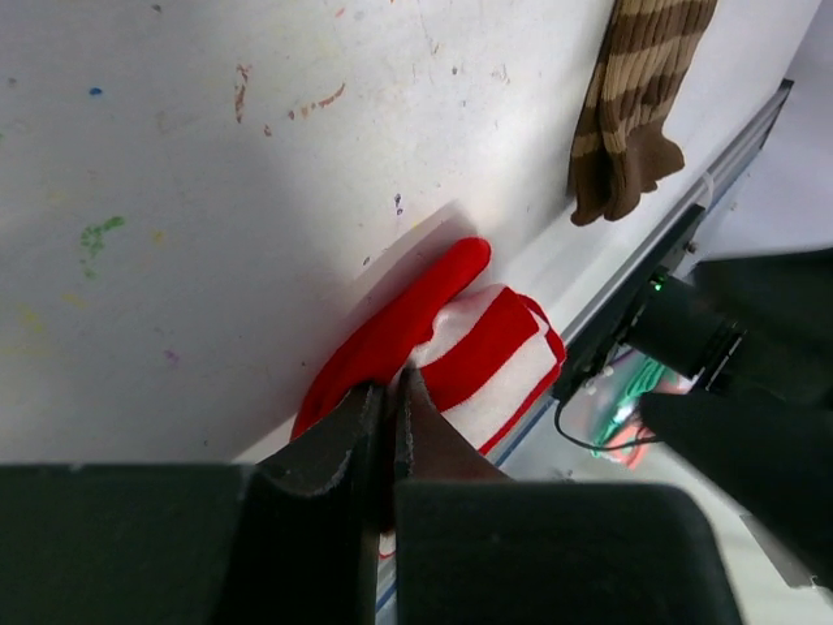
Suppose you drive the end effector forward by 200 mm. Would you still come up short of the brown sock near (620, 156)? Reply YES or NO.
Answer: NO.
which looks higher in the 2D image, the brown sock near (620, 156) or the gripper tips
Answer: The brown sock near (620, 156).
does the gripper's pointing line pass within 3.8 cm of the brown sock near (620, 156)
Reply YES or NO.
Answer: NO.
